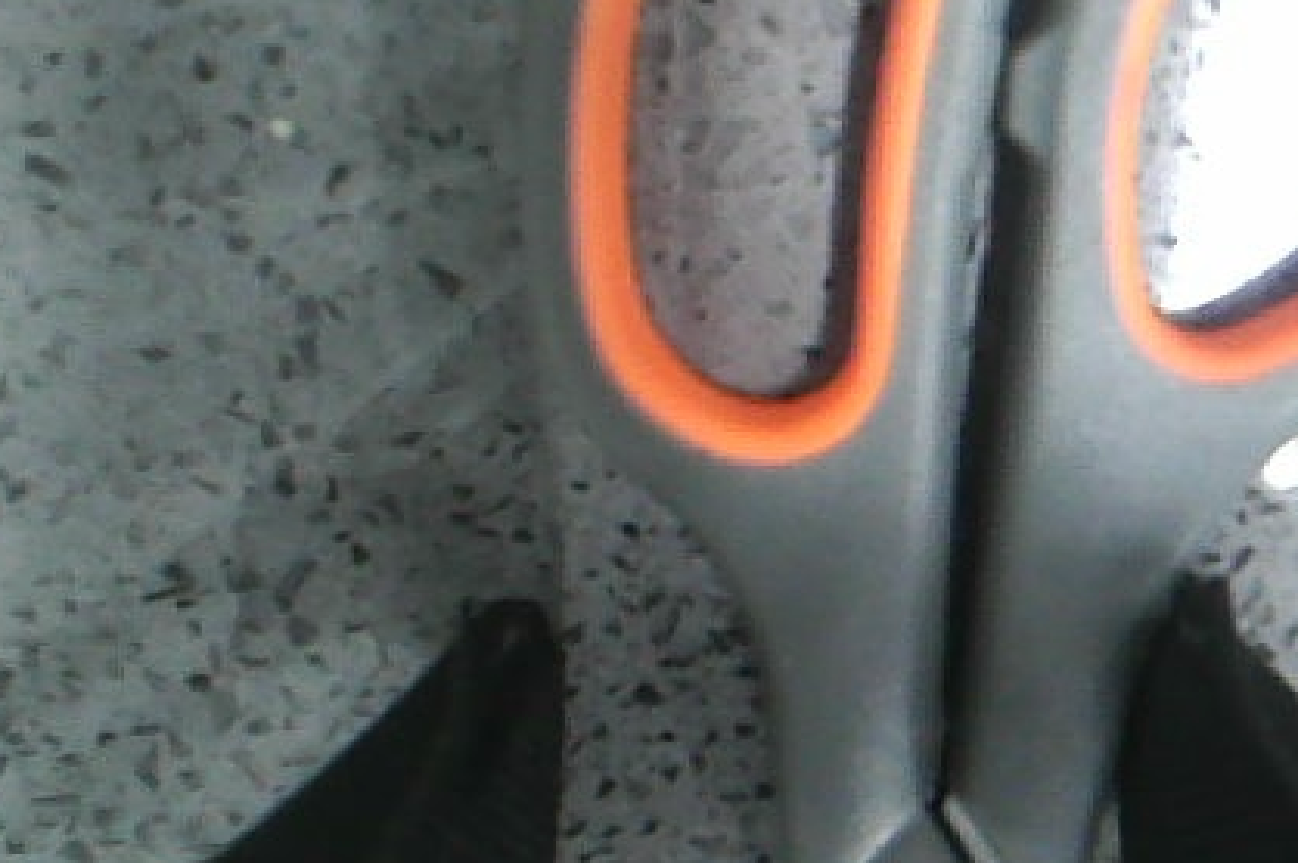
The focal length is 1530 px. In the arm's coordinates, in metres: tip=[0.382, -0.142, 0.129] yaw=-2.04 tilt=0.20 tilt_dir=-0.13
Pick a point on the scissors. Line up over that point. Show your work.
Scissors: at (945, 687)
Where the gripper would land: (850, 687)
Offset right in the image ≈ 0.007 m
Offset up in the image ≈ -0.001 m
Image right, in the arm's axes = (cos(yaw), sin(yaw)) = (cos(-2.04), sin(-2.04)) = (-0.452, -0.892)
Image up, in the arm's axes = (-sin(yaw), cos(yaw)) = (0.892, -0.452)
Move = offset right * image right + offset up * image up = 0.007 * (-0.452, -0.892) + (-0.001) * (0.892, -0.452) = (-0.004, -0.006) m
New position = tip + move = (0.382, -0.142) + (-0.004, -0.006) = (0.378, -0.148) m
Length of the move = sqrt((-0.004)^2 + (-0.006)^2) = 0.007 m
Lined up before moving (within 0.02 m)? 0.007 < 0.02, so yes
